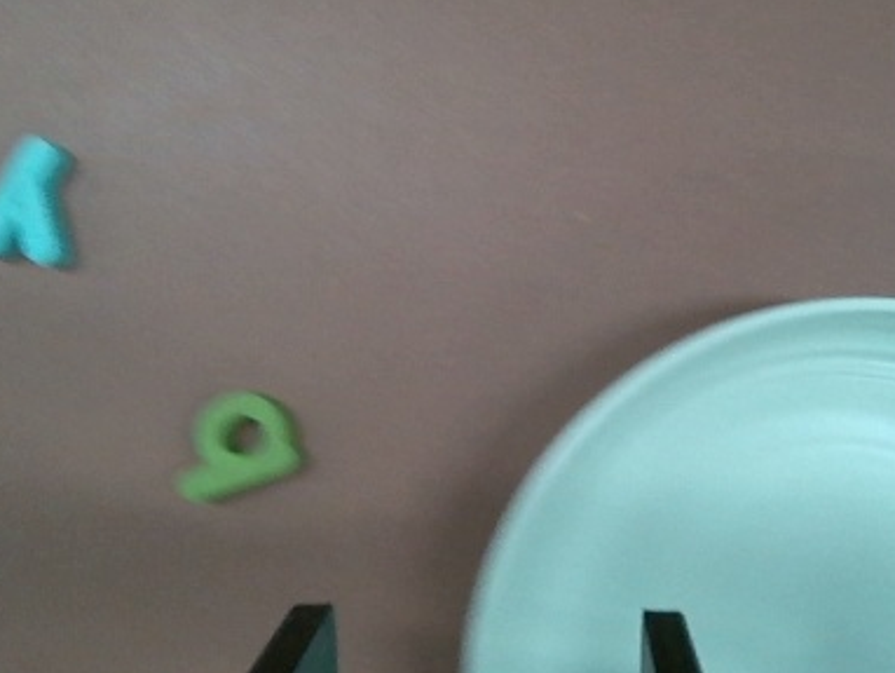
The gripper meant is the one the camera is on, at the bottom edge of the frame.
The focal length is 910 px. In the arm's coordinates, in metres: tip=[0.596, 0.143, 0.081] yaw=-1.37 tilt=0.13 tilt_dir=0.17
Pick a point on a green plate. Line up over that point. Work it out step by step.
Green plate: pixel (830, 477)
Where the gripper would land: (505, 572)
Offset right in the image: about 0.088 m
Offset up in the image: about 0.019 m
Image right, in the arm's axes = (cos(yaw), sin(yaw)) = (cos(-1.37), sin(-1.37)) = (0.199, -0.980)
Image up, in the arm's axes = (-sin(yaw), cos(yaw)) = (0.980, 0.199)
Move = offset right * image right + offset up * image up = 0.088 * (0.199, -0.980) + 0.019 * (0.980, 0.199) = (0.036, -0.082) m
New position = tip + move = (0.596, 0.143) + (0.036, -0.082) = (0.632, 0.061) m
Distance to move = sqrt(0.036^2 + (-0.082)^2) = 0.090 m
Lined up before moving (within 0.02 m)? 0.090 >= 0.02, so no
